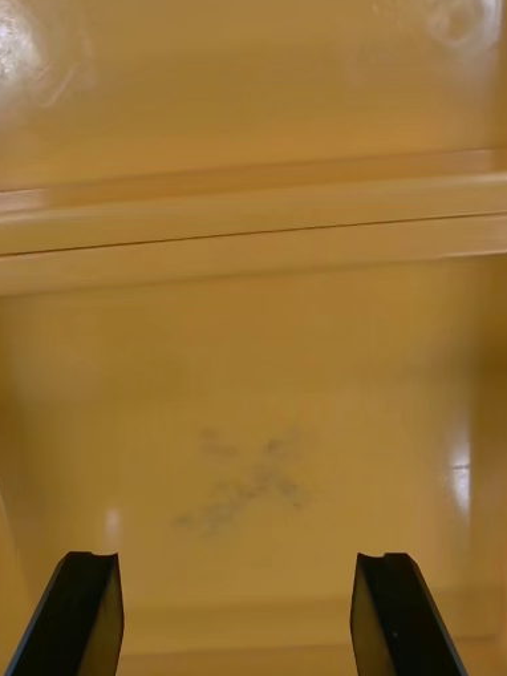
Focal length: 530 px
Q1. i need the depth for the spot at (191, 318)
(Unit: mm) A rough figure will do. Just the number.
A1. 265

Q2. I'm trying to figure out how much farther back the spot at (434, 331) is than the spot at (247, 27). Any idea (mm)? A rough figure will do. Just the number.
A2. 53

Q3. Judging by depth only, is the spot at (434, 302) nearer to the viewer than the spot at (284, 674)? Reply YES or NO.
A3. YES

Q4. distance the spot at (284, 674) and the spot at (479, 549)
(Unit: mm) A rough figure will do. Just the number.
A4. 144

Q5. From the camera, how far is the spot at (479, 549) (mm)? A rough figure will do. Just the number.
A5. 322

